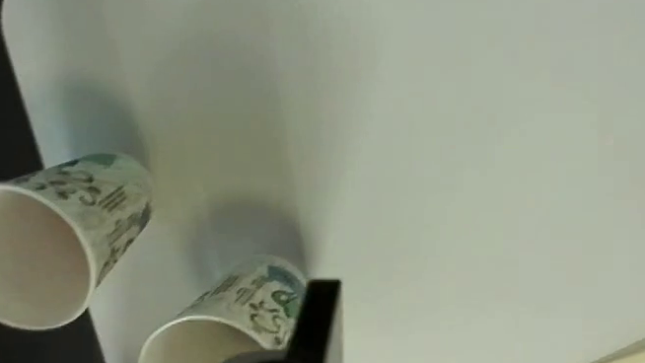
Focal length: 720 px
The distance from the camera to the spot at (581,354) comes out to 48.6 centimetres.
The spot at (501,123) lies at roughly 44.9 centimetres from the camera.
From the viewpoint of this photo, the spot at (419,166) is 47.0 centimetres away.
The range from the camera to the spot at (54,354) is 82.7 centimetres.
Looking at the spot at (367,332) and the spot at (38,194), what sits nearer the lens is the spot at (38,194).
